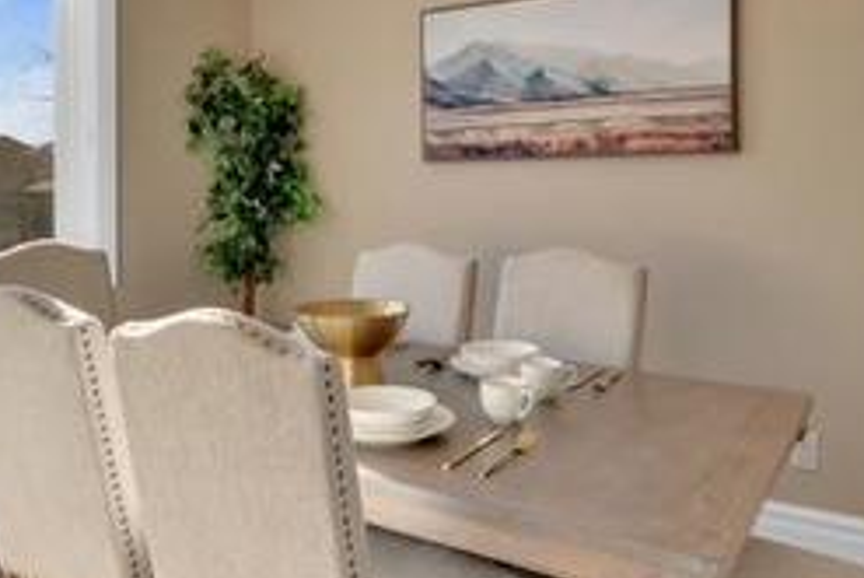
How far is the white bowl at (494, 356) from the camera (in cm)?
226.3
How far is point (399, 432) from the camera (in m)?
1.663
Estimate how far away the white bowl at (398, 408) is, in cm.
178.3
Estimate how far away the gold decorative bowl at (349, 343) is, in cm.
200.8
